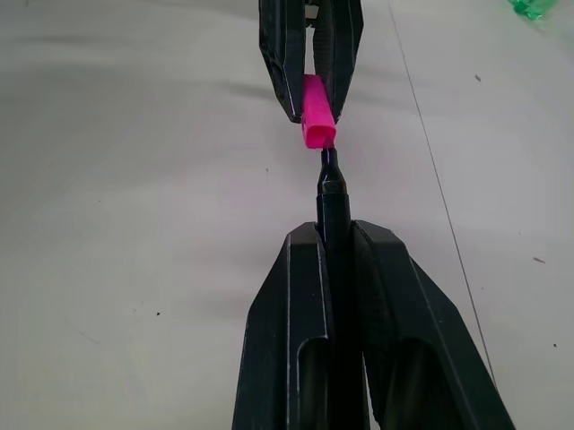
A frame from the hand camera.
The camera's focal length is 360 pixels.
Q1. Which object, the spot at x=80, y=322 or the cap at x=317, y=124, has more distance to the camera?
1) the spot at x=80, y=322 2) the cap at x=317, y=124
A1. 1

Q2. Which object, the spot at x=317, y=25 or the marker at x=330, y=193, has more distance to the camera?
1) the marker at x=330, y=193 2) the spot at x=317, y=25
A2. 2

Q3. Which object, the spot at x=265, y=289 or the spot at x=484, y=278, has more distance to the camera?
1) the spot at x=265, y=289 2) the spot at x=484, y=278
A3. 2

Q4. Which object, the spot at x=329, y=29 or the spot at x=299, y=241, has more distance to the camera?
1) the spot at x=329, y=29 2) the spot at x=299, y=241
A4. 1

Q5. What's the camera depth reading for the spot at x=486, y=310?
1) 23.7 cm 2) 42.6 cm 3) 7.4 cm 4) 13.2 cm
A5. 1

